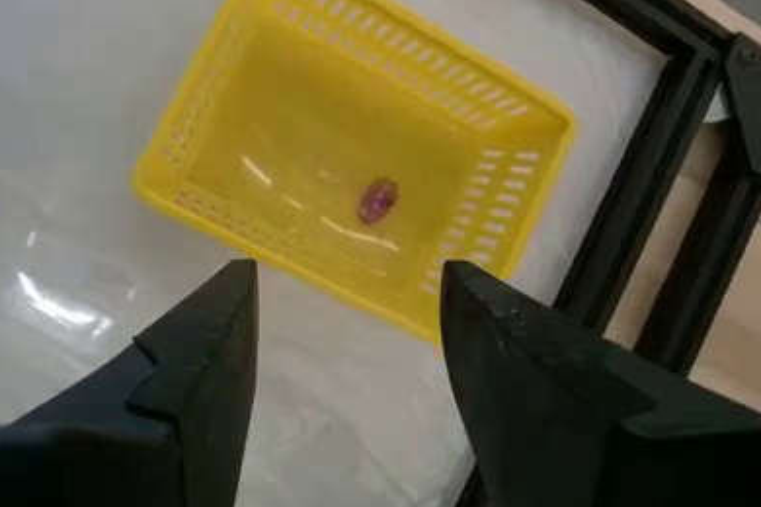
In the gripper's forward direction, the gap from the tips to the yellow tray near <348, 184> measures 19 cm.
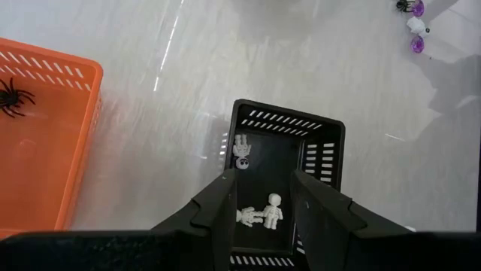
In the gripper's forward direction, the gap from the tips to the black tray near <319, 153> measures 14 cm.
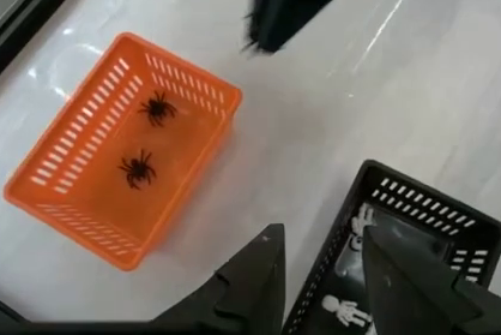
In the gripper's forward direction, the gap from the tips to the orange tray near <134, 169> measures 21 cm.
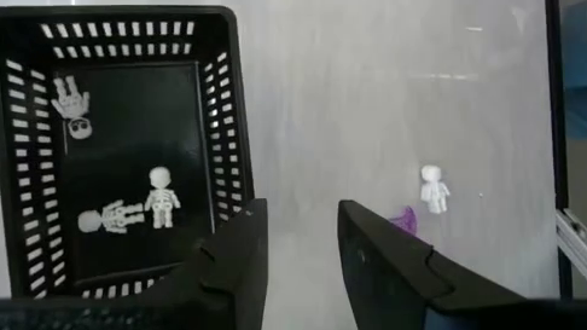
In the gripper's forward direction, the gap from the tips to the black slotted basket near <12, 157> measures 6 cm.
